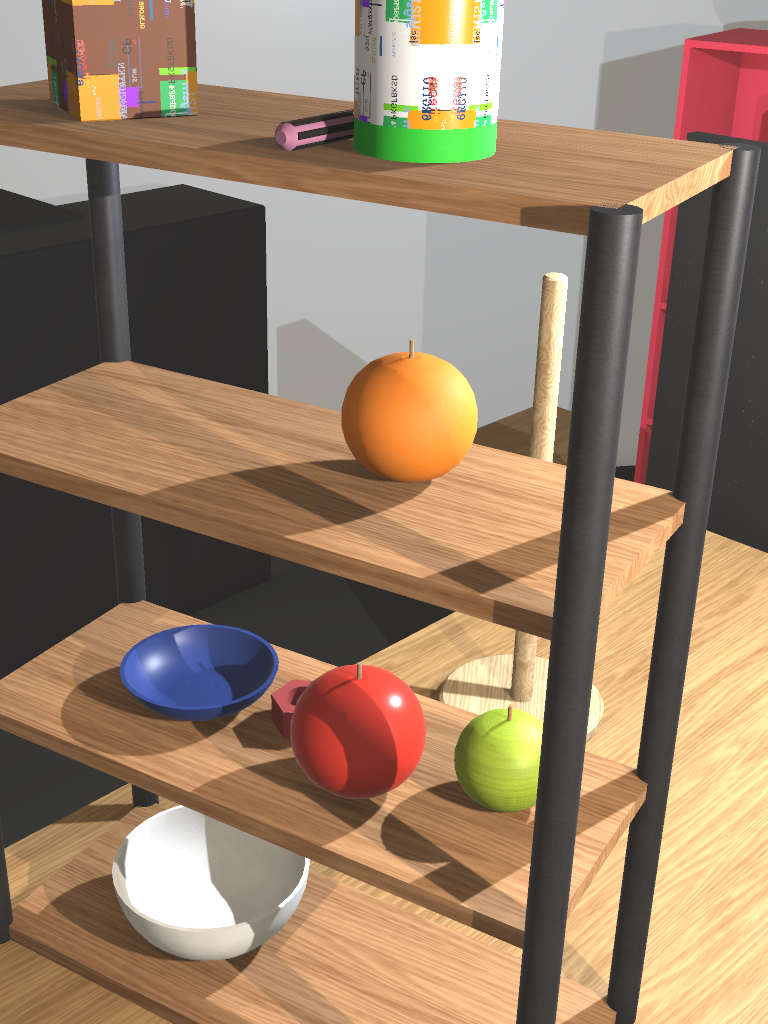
hey which is further back, the bowl at <205, 885> or the spot at <157, 311>
A) the bowl at <205, 885> B) the spot at <157, 311>
B
What's the distance from my viewpoint to the spot at <101, 670>?
A) 21.2 cm B) 44.1 cm C) 192.1 cm D) 92.1 cm
D
What's the camera's distance to the spot at <758, 793>?
A) 114.5 cm B) 68.2 cm C) 40.6 cm D) 192.3 cm
A
Is the camera more than 200 cm away from the spot at <96, 122>?
A) Yes B) No
B
What's the distance between the bowl at <205, 885> and the spot at <646, 402>?
A) 174.4 cm B) 83.3 cm C) 39.8 cm
A
